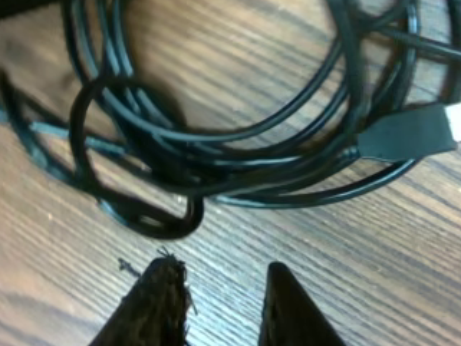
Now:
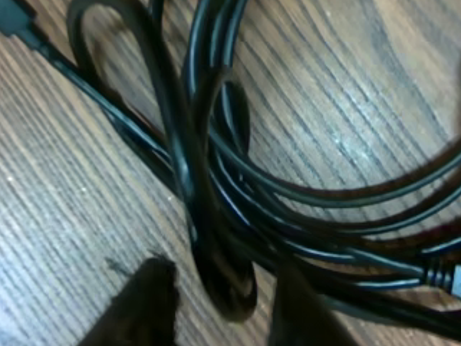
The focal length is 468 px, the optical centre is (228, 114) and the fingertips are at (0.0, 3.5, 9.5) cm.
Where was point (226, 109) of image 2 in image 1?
[153, 101]
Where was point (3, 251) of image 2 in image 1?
[69, 268]
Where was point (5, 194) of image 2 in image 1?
[52, 228]
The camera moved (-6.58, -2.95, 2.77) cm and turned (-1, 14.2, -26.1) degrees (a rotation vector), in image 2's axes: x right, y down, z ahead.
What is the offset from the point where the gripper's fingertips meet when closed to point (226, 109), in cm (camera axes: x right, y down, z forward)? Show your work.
In image 1: (153, 101)
Lens distortion: small
With the camera's turn undone = (153, 101) rotated by (1, -14.2, 26.1) degrees = (47, 31)
Parallax in x = 47 - 226 = -179 px
Pixels from centre = 47 - 228 = -181 px
Depth = (focal length * move right - pixels from centre * move ahead) / parallax = (468 * (-6.58) - (-181) * 2.77) / (-179) = (-3079.44 - (-501.37)) / (-179) = -2578.07 / (-179) = 14.4 cm
Right of the camera = (x - centre x) * depth / focal length = (226 - 228) * 14.4 / 468 = -0.1 cm
Down from the camera = (y - centre y) * depth / focal length = (109 - 114) * 14.4 / 468 = -0.2 cm
Offset = (right, down, depth) - fingertips = (-0.1, -0.2, 14.4) - (0.0, 3.5, 9.5) = (-0.1, -3.7, 4.9) cm
Would closing now pinch that exact spot? no
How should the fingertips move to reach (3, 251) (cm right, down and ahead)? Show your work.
In image 1: (69, 268)
Lens distortion: small
With the camera's turn undone = (69, 268) rotated by (1, -14.2, 26.1) degrees = (-131, 155)
Parallax in x = -131 - 3 = -134 px
Pixels from centre = -131 - 228 = -359 px
Depth = (focal length * move right - pixels from centre * move ahead) / parallax = (468 * (-6.58) - (-359) * 2.77) / (-134) = (-3079.44 - (-994.43)) / (-134) = -2085.01 / (-134) = 15.6 cm
Right of the camera = (x - centre x) * depth / focal length = (3 - 228) * 15.6 / 468 = -7.5 cm
Down from the camera = (y - centre y) * depth / focal length = (251 - 114) * 15.6 / 468 = 4.6 cm
Offset = (right, down, depth) - fingertips = (-7.5, 4.6, 15.6) - (0.0, 3.5, 9.5) = (-7.5, 1.1, 6.1) cm
Would closing now pinch that exact spot? no
